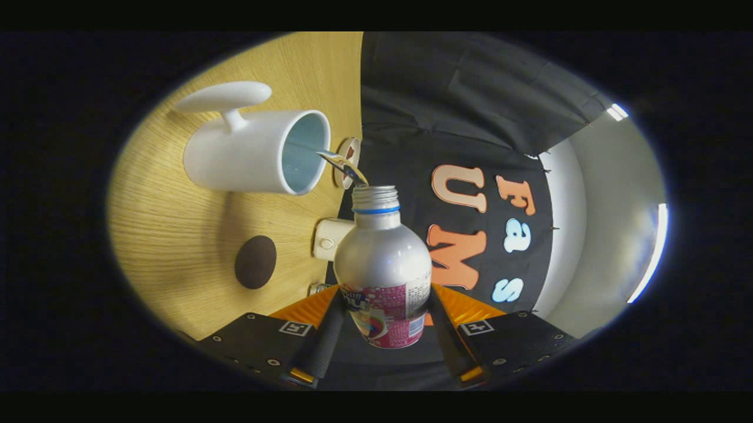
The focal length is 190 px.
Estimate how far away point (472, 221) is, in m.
0.839
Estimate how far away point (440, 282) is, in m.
0.780
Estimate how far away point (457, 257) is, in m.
0.803
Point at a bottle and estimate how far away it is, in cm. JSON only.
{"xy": [383, 259], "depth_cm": 10.1}
